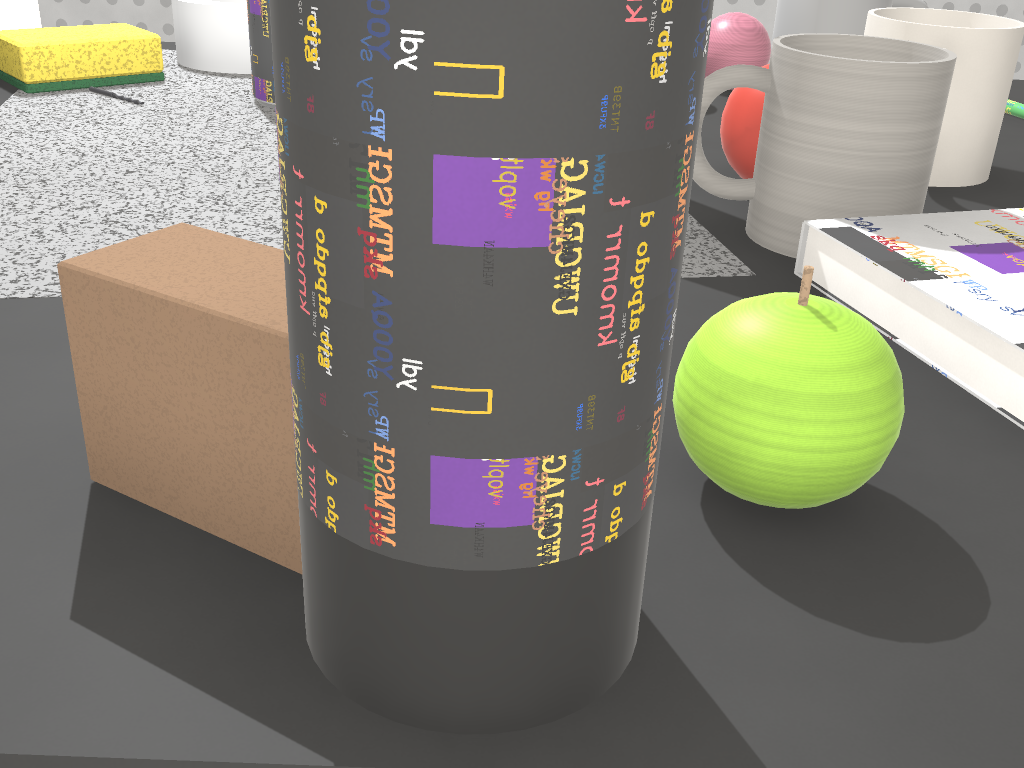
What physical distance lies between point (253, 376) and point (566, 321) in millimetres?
92

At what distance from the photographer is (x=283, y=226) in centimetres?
19.2

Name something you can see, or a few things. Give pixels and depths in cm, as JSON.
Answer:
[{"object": "mug", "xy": [834, 131], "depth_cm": 44.7}]

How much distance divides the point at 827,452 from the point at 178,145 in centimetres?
46.2

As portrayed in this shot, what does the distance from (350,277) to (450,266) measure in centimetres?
1.9

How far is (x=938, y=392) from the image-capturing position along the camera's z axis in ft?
1.181

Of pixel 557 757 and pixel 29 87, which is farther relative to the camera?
pixel 29 87

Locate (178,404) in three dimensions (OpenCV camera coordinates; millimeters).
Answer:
(-80, 5, 256)

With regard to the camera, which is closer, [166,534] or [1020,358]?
[166,534]

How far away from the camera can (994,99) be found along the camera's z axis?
1.904ft

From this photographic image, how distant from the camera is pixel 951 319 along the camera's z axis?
0.369 meters

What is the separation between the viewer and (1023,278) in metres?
0.394

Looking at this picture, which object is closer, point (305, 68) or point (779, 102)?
point (305, 68)

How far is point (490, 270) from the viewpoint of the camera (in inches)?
6.62

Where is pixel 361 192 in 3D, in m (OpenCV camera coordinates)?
(-0.024, -0.030, 0.168)

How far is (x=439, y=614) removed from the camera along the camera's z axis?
19.9 cm

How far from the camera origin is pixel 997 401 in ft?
1.152

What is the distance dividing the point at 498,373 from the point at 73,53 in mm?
654
